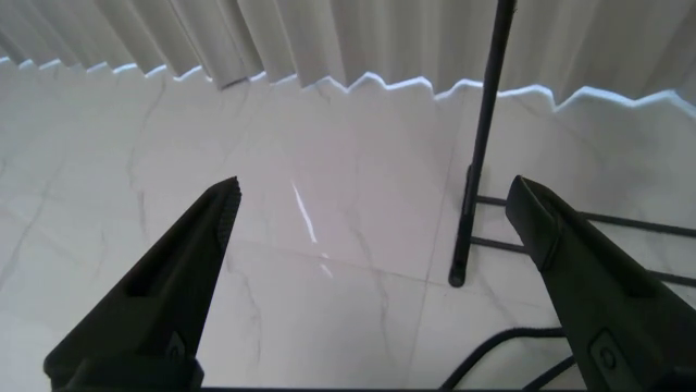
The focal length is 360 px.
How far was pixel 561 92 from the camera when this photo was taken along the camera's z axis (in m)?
1.180

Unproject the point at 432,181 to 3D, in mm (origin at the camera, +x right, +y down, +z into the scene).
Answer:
(272, -53, 1103)

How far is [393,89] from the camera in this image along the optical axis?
1.381 metres

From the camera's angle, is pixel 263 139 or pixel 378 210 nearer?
pixel 378 210

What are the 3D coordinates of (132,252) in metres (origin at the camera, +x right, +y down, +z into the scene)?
(-0.670, 0.169, 1.102)

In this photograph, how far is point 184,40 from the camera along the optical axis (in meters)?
1.543

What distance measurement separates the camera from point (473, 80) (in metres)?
1.313

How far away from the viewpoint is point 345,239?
103.0 cm

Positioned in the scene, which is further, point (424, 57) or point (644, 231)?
point (424, 57)

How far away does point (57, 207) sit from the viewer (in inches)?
49.77

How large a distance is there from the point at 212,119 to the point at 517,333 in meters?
1.299

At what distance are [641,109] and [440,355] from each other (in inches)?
40.78

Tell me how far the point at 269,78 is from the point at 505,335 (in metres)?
1.287

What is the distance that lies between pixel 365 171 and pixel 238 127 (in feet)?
1.858

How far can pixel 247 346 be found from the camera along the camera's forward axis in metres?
0.888

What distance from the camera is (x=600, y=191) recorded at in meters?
0.992

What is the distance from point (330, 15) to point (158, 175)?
84.4 cm

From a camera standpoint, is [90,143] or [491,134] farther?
[90,143]

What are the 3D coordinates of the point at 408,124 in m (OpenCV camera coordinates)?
(0.226, -0.263, 1.260)

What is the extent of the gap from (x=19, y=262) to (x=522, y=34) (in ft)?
5.888

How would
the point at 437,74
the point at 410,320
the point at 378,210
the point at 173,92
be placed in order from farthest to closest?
the point at 173,92 → the point at 437,74 → the point at 378,210 → the point at 410,320

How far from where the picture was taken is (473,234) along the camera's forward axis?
3.196 ft

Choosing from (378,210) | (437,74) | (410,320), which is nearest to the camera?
(410,320)
